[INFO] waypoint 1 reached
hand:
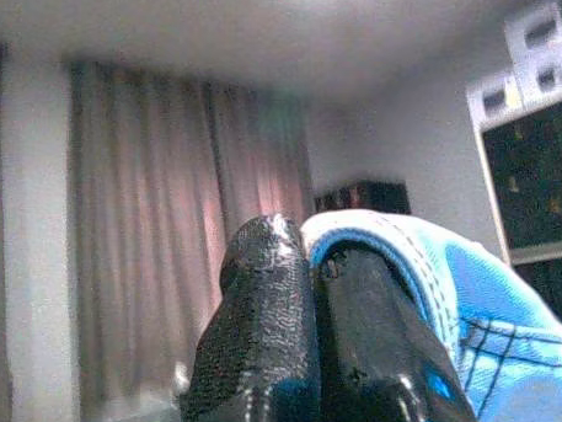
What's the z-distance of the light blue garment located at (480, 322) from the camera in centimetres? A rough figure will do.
11cm
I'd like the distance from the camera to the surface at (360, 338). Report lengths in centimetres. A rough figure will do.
7cm
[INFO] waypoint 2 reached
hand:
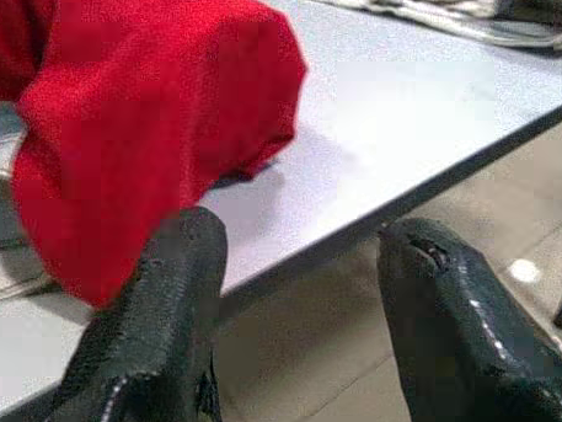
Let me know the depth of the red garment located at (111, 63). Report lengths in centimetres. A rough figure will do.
17cm
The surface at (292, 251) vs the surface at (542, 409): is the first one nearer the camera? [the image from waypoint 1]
yes
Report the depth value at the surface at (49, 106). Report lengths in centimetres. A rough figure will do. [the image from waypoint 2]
16cm
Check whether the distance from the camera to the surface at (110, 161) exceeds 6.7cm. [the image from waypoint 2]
yes
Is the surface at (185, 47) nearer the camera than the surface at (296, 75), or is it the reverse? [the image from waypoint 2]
the surface at (185, 47)
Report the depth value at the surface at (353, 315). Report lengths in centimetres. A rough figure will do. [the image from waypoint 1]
7cm
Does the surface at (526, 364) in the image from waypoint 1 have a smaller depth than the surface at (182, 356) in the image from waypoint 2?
no
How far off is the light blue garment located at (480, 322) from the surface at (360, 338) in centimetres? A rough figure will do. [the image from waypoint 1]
6cm
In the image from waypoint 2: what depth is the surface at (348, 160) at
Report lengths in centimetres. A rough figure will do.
28cm
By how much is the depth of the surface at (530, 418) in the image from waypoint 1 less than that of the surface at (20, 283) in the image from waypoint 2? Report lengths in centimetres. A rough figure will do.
8cm
